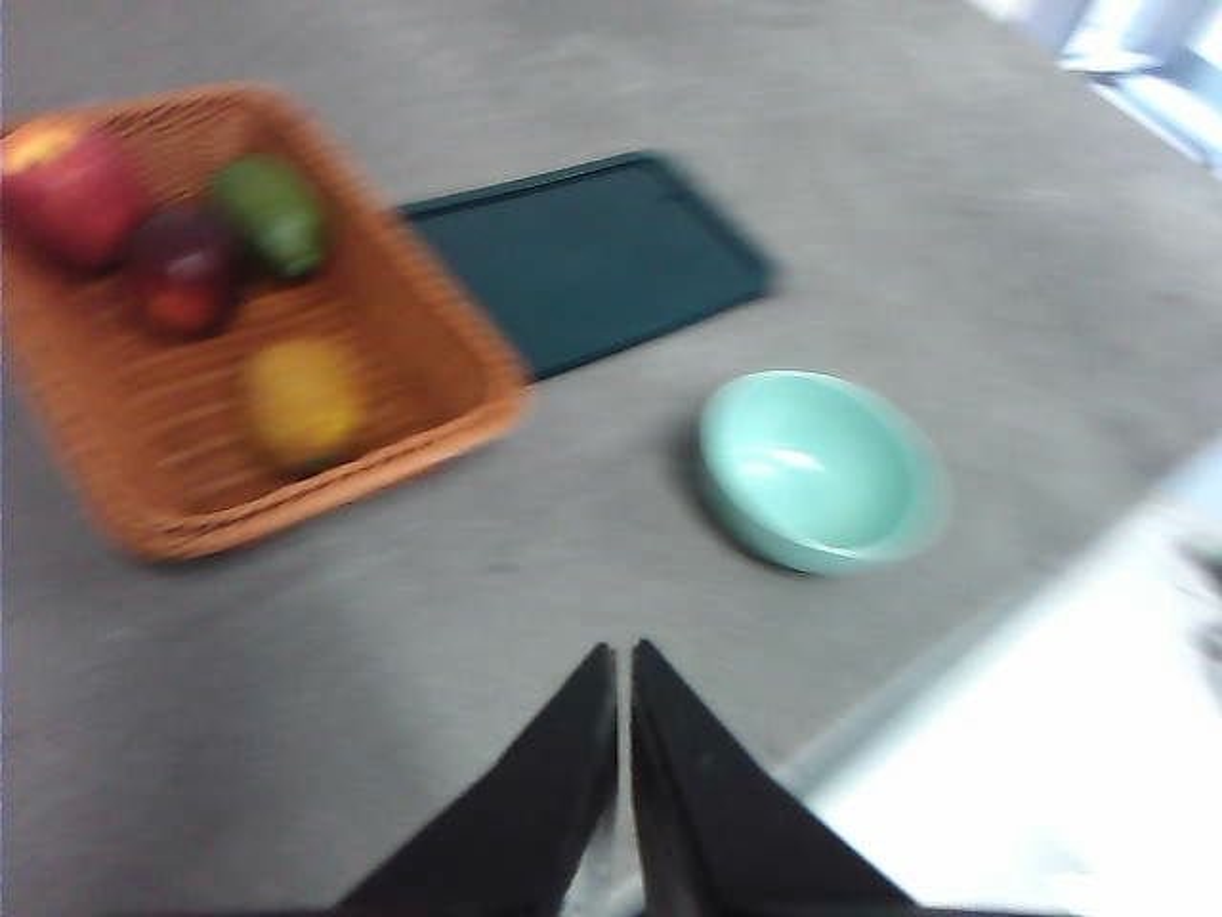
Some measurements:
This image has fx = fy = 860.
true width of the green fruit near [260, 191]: 5 centimeters
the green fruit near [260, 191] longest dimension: 7 centimeters
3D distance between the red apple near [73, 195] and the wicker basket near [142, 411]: 11 centimeters
